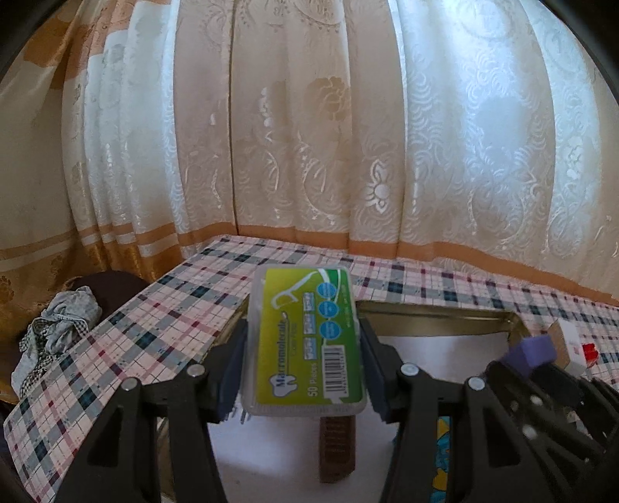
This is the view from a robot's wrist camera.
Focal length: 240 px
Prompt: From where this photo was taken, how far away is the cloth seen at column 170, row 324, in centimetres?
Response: It's 25.1 cm away.

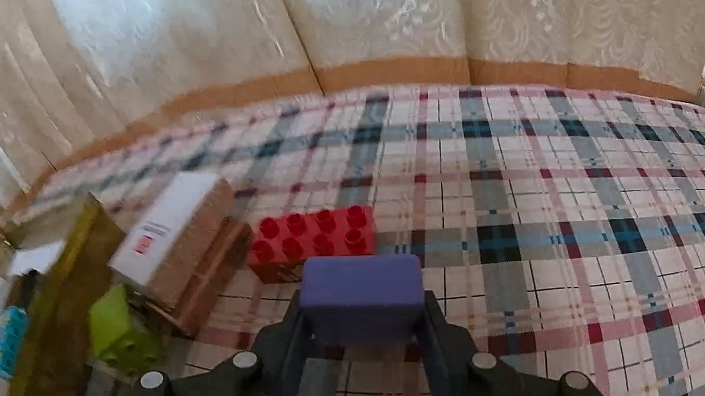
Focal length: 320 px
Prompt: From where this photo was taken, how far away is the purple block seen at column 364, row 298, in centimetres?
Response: It's 9.6 cm away.

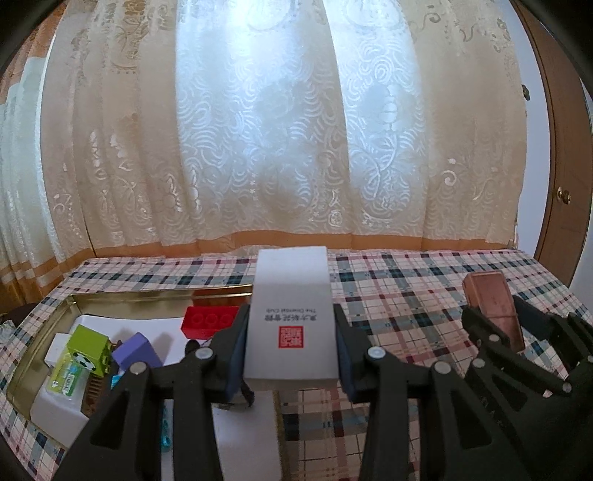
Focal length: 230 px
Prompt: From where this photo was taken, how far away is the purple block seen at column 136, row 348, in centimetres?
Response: It's 15.3 cm away.

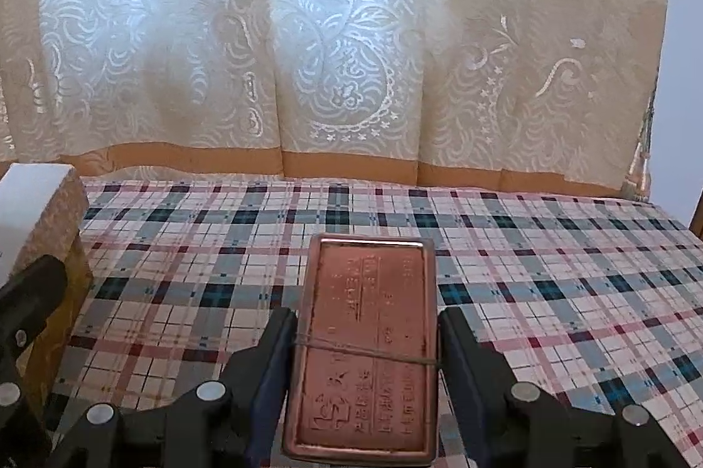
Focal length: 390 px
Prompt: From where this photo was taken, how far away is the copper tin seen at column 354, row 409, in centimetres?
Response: It's 9.4 cm away.

